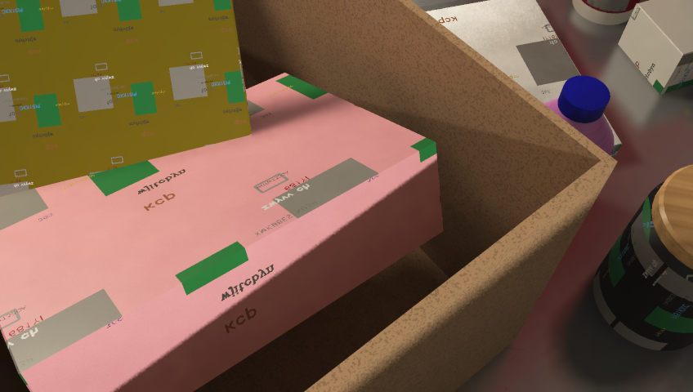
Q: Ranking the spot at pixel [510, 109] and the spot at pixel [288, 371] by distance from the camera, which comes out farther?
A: the spot at pixel [288, 371]
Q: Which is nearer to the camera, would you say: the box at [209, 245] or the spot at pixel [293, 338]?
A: the box at [209, 245]
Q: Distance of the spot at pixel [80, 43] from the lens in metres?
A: around 0.361 meters
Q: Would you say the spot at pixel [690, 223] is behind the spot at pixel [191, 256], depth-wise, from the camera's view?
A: yes
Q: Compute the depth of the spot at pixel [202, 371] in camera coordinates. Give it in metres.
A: around 0.302 meters
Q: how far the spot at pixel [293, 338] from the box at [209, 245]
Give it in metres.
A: around 0.197 meters
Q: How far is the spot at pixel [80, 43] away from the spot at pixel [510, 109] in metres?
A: around 0.238 meters
